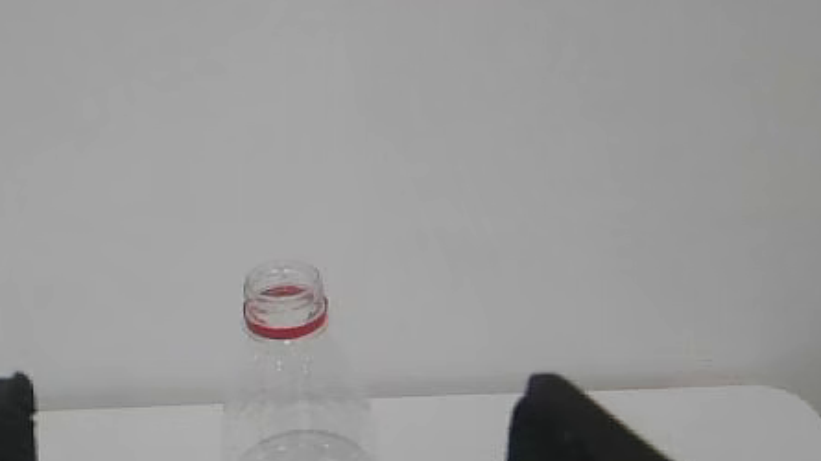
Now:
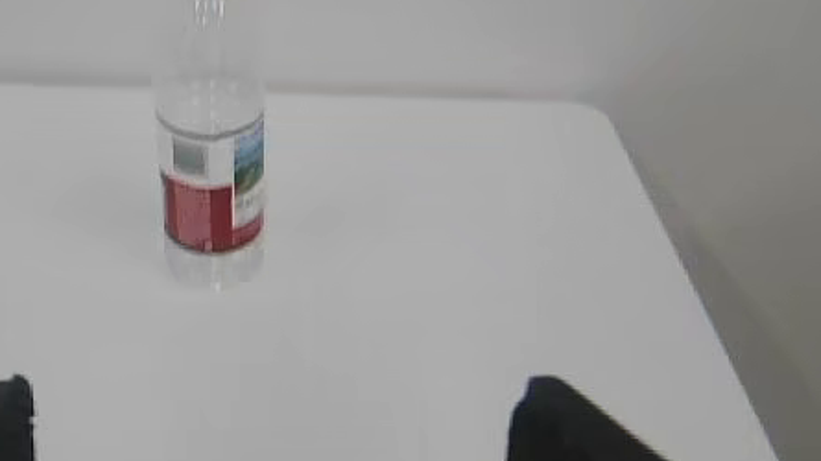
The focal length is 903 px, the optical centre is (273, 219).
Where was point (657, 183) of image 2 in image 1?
out of view
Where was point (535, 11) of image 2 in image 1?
[691, 282]
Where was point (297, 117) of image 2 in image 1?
[407, 437]
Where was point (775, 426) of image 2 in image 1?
out of view
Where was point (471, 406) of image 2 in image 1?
out of view
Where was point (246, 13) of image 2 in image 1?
[330, 313]
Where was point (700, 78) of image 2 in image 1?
out of view
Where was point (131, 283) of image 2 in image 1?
out of view
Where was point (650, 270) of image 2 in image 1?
out of view
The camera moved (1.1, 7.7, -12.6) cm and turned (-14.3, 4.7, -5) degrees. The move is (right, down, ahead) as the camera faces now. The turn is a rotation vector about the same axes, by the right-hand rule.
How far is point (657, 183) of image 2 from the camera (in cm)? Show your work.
Match in image 1: out of view, so can't triangulate
Depth: about 81.4 cm
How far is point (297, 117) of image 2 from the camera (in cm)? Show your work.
Match in image 1: (407, 437)
Lens distortion: small
With the camera's turn undone = (407, 437) rotated by (14.3, -4.7, 5) degrees = (320, 214)
Shift in y = 214 - 117 = 97 px
Pixels from centre = 214 - 219 = -5 px
Depth = (focal length * move down - pixels from centre * move ahead) / shift = (903 * 7.7 - (-5) * (-12.6)) / 97 = (6953.1 - 63) / 97 = 6890.1 / 97 = 71.0 cm
